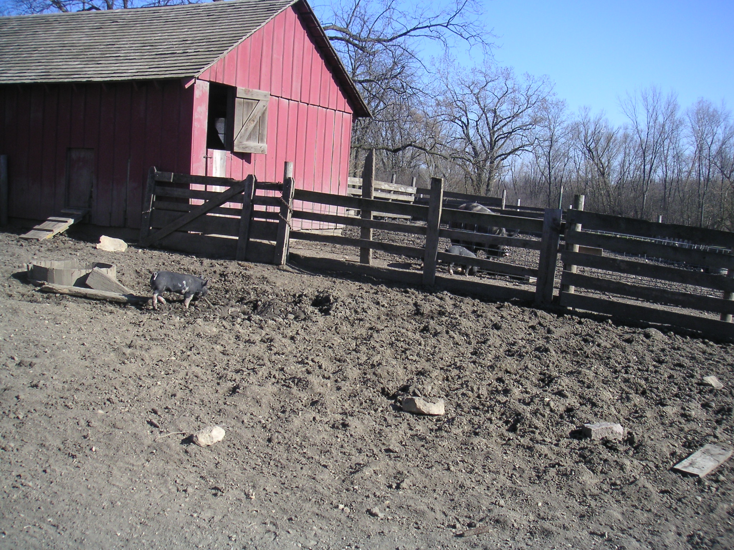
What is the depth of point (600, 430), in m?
4.426
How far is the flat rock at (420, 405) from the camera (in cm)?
481.5
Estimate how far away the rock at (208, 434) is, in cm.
420.9
